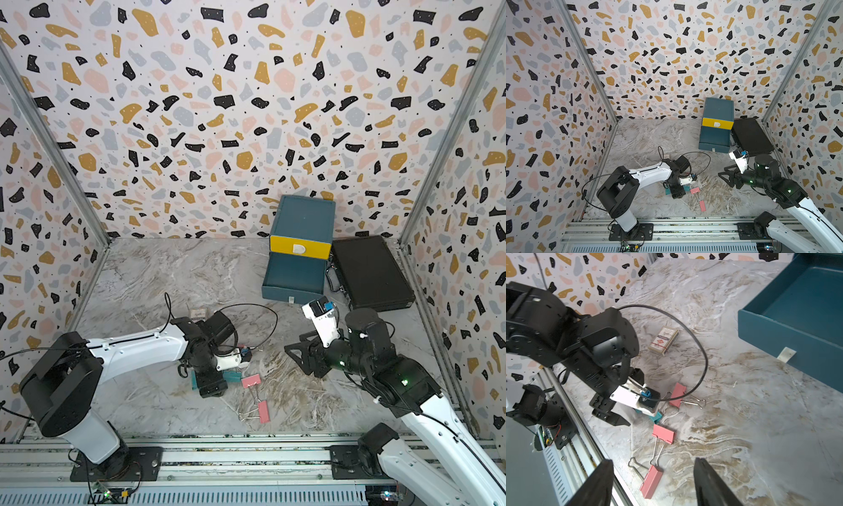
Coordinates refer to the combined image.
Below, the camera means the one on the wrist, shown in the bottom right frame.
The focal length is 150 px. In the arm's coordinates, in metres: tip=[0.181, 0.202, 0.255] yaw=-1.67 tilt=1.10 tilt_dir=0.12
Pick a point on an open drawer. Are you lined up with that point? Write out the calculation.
Open drawer: pixel (819, 319)
Going straight down, the gripper lands at: (705, 482)
Error right in the picture ≈ 0.228 m
Error up in the picture ≈ 0.209 m
Picture right, in the arm's axes = (cos(yaw), sin(yaw)) = (cos(-1.67), sin(-1.67)) = (-0.099, -0.995)
Picture up, in the arm's axes = (-sin(yaw), cos(yaw)) = (0.995, -0.099)
Move = error right × picture right + error up × picture up = 0.228 × (-0.099, -0.995) + 0.209 × (0.995, -0.099) = (0.185, -0.248) m
Goal = tip + move = (0.181, 0.202) + (0.185, -0.248) = (0.366, -0.046) m
Length of the move = √(0.185² + (-0.248)²) = 0.309 m
Lined up (within 0.02 m)? 0.309 ≥ 0.02, so no
